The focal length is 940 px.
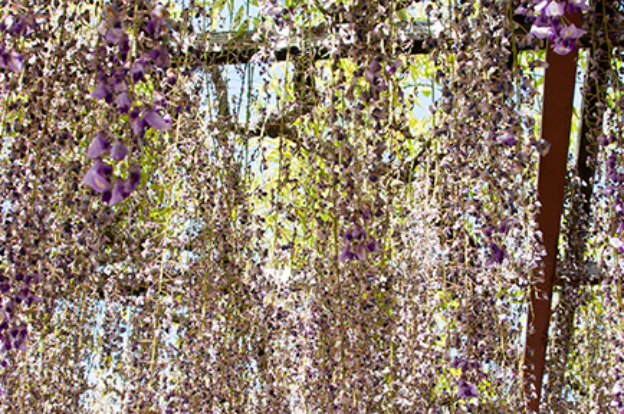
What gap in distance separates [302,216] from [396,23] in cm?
94

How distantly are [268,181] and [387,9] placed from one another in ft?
4.88

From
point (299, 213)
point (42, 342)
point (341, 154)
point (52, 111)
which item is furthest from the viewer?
point (42, 342)

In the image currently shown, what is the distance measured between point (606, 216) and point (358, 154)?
1071 millimetres

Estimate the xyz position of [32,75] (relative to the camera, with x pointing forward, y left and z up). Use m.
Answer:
(1.91, 0.55, 0.25)

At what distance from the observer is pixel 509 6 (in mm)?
2282

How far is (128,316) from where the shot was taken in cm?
373

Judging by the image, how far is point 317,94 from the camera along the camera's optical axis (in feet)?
8.69

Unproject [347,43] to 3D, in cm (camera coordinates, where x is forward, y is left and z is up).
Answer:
(230, -9, 38)

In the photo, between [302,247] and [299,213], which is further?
[302,247]

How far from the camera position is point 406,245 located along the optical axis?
11.7 ft

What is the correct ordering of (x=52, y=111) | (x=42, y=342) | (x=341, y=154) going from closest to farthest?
(x=52, y=111)
(x=341, y=154)
(x=42, y=342)

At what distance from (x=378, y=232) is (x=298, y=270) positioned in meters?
1.27

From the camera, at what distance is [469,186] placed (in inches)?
93.6

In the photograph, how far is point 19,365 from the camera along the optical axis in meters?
3.66

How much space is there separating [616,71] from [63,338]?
2.23m

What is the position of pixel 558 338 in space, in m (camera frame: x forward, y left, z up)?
(4.13, -1.10, -0.59)

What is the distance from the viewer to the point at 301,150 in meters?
2.68

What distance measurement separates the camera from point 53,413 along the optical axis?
12.4 ft

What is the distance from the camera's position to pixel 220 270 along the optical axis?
10.4ft

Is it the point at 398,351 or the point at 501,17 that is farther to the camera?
the point at 398,351

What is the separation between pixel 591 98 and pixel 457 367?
98 centimetres

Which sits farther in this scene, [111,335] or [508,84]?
[111,335]
